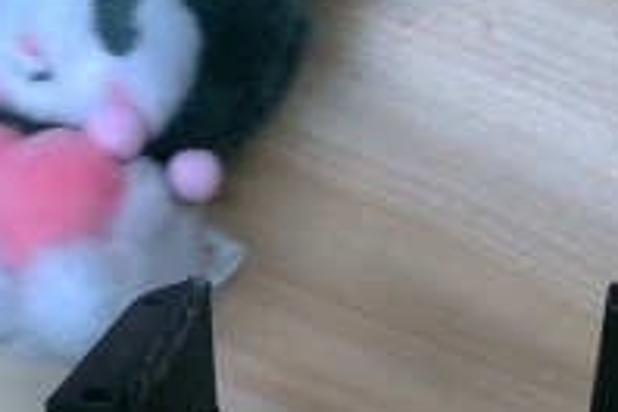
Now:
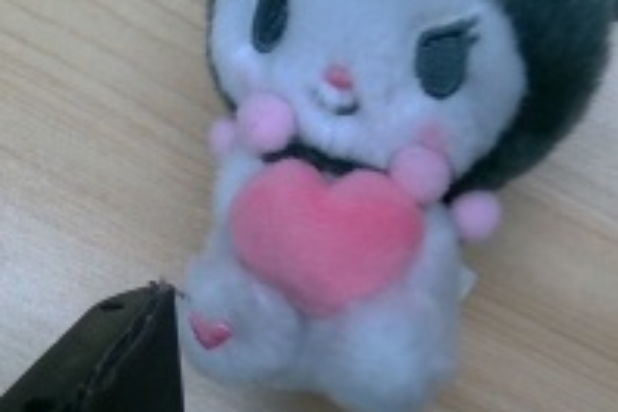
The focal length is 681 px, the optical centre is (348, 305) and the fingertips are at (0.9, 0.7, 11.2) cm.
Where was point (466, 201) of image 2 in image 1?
[179, 159]
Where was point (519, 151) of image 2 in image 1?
[214, 104]
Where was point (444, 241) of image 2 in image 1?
[151, 195]
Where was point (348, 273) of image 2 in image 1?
[32, 220]
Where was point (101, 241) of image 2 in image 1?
out of view
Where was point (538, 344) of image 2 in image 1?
[321, 317]
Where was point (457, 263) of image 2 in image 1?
[173, 219]
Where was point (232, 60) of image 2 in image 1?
out of view
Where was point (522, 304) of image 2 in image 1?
[301, 277]
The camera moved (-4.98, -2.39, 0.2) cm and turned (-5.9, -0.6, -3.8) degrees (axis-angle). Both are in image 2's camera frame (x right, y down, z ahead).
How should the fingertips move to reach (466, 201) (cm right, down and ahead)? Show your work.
Same point in image 1: (179, 159)
Lens distortion: small
Corrected for the turn = (179, 159) rotated by (5.9, 0.6, 3.8) degrees = (194, 73)
Shift in x = 194 − 466 = -272 px
Pixels from centre = 194 − 348 = -154 px
Depth = (focal length × move right − pixels from centre × move ahead) ÷ shift = (681 × (-4.98) − (-154) × 0.2) ÷ (-272) = (-3391.38 − (-30.8)) ÷ (-272) = -3360.58 ÷ (-272) = 12.4 cm
Right of the camera = (x − centre x) × depth ÷ focal length = (466 − 348) × 12.4 ÷ 681 = 2.1 cm
Down from the camera = (y − centre y) × depth ÷ focal length = (201 − 305) × 12.4 ÷ 681 = -1.9 cm
From the fingertips = (right, down, depth) − fingertips = (2.1, -1.9, 12.4) − (0.9, 0.7, 11.2) = (1.2, -2.6, 1.2) cm
If I closed now, would that point be between the fingertips? no
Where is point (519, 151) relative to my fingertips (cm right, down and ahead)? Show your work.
Same point in image 1: (214, 104)
Lens distortion: small
Corrected for the turn = (214, 104) rotated by (5.9, 0.6, 3.8) degrees = (233, 17)
Shift in x = 233 − 519 = -286 px
Pixels from centre = 233 − 348 = -115 px
Depth = (focal length × move right − pixels from centre × move ahead) ÷ shift = (681 × (-4.98) − (-115) × 0.2) ÷ (-286) = (-3391.38 − (-23)) ÷ (-286) = -3368.38 ÷ (-286) = 11.8 cm
Right of the camera = (x − centre x) × depth ÷ focal length = (519 − 348) × 11.8 ÷ 681 = 3.0 cm
Down from the camera = (y − centre y) × depth ÷ focal length = (151 − 305) × 11.8 ÷ 681 = -2.7 cm
From the fingertips = (right, down, depth) − fingertips = (3.0, -2.7, 11.8) − (0.9, 0.7, 11.2) = (2.1, -3.4, 0.6) cm
If I closed now, would that point be between the fingertips? no
